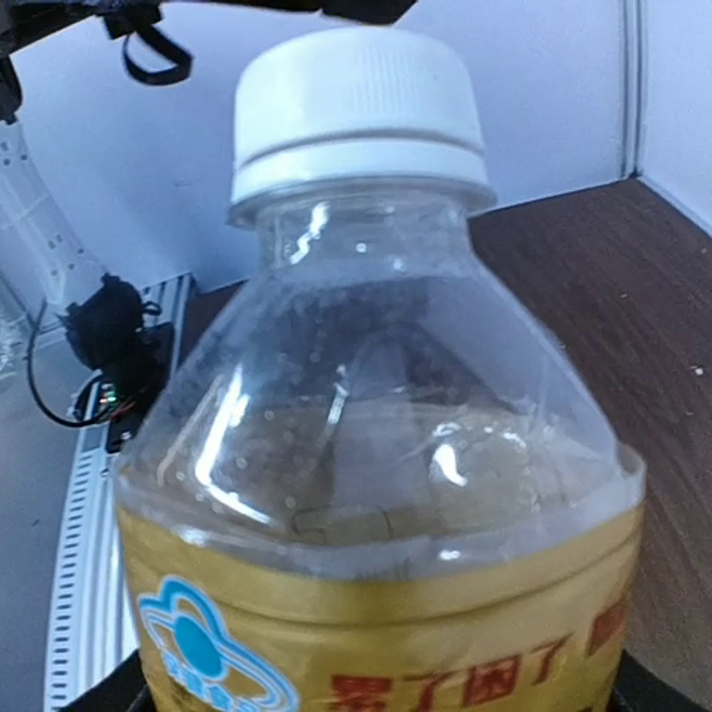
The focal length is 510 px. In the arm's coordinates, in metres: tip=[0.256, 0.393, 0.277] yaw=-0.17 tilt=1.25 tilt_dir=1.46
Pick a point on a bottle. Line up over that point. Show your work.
Bottle: pixel (380, 496)
Going straight down, the gripper lands at: (377, 622)
Gap right in the picture ≈ 0.012 m
Gap up in the picture ≈ -0.005 m, ignoring height (the point only appears above the landing spot because of the viewpoint)
Picture right, in the arm's axes = (cos(yaw), sin(yaw)) = (cos(-0.17), sin(-0.17)) = (0.986, -0.169)
Picture up, in the arm's axes = (-sin(yaw), cos(yaw)) = (0.169, 0.986)
Move = gap right * picture right + gap up * picture up = 0.012 * (0.986, -0.169) + (-0.005) * (0.169, 0.986) = (0.011, -0.007) m
Target = tip + move = (0.256, 0.393) + (0.011, -0.007) = (0.267, 0.386) m
Length of the move = sqrt(0.011^2 + (-0.007)^2) = 0.013 m
Lined up already (within 0.02 m)? 0.013 < 0.02, so yes
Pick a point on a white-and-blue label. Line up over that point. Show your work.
White-and-blue label: pixel (181, 619)
Going straight down, the gripper lands at: (377, 622)
Gap right in the picture ≈ -0.011 m
Gap up in the picture ≈ -0.016 m
Picture right, in the arm's axes = (cos(yaw), sin(yaw)) = (cos(-0.17), sin(-0.17)) = (0.986, -0.169)
Picture up, in the arm's axes = (-sin(yaw), cos(yaw)) = (0.169, 0.986)
Move = gap right * picture right + gap up * picture up = -0.011 * (0.986, -0.169) + (-0.016) * (0.169, 0.986) = (-0.014, -0.014) m
Target = tip + move = (0.256, 0.393) + (-0.014, -0.014) = (0.242, 0.379) m
Length of the move = sqrt((-0.014)^2 + (-0.014)^2) = 0.01980 m
Lined up already (within 0.02 m)? 0.01980 < 0.02, so yes
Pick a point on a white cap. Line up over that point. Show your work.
White cap: pixel (373, 126)
Going straight down, the gripper lands at: (377, 622)
Gap right in the picture ≈ 0.016 m
Gap up in the picture ≈ 0.025 m
Picture right, in the arm's axes = (cos(yaw), sin(yaw)) = (cos(-0.17), sin(-0.17)) = (0.986, -0.169)
Picture up, in the arm's axes = (-sin(yaw), cos(yaw)) = (0.169, 0.986)
Move = gap right * picture right + gap up * picture up = 0.016 * (0.986, -0.169) + 0.025 * (0.169, 0.986) = (0.020, 0.022) m
Target = tip + move = (0.256, 0.393) + (0.020, 0.022) = (0.276, 0.415) m
Length of the move = sqrt(0.020^2 + 0.022^2) = 0.030 m
Lined up already (within 0.02 m)? 0.030 >= 0.02, so no
